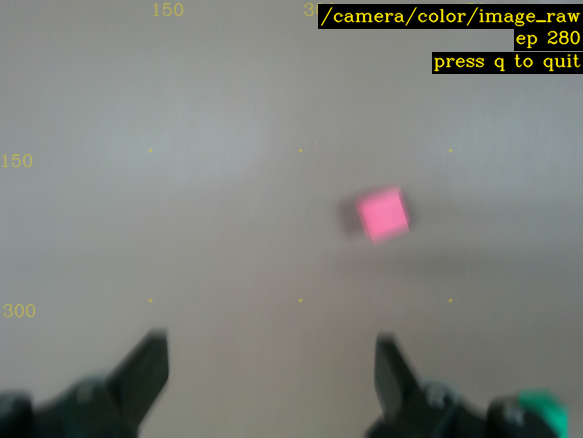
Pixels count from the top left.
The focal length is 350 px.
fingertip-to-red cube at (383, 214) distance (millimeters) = 403
